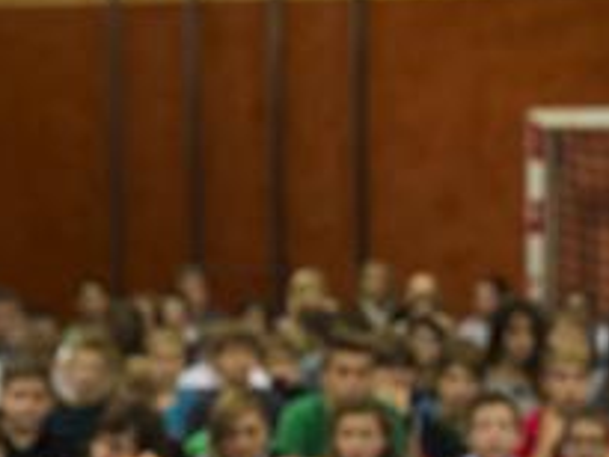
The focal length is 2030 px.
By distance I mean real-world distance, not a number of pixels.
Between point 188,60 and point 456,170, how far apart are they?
186cm

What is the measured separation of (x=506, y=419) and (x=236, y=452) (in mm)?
930

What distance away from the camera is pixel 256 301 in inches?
486

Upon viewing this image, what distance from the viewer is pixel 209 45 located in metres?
12.9

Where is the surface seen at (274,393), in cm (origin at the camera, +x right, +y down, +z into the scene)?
(-12, 66, 819)

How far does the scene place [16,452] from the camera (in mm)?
7207

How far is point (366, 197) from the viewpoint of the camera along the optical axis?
12581 millimetres

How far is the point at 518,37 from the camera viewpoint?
12.2 m

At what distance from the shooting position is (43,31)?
13252 mm

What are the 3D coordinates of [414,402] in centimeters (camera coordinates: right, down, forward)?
(45, 71, 826)

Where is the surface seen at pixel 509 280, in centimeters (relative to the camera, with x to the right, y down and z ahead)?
(125, 32, 1229)

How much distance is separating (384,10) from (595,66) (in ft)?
4.48

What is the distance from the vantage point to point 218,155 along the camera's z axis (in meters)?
12.9

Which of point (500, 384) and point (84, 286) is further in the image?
point (84, 286)

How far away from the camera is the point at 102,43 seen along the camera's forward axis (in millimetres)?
13118

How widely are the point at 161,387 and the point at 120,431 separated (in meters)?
1.55

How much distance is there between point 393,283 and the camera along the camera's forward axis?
40.9 ft

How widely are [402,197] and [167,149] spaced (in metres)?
1.58

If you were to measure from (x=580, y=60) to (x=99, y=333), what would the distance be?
490cm

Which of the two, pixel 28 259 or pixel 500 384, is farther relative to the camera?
pixel 28 259

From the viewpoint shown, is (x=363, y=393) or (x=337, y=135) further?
(x=337, y=135)
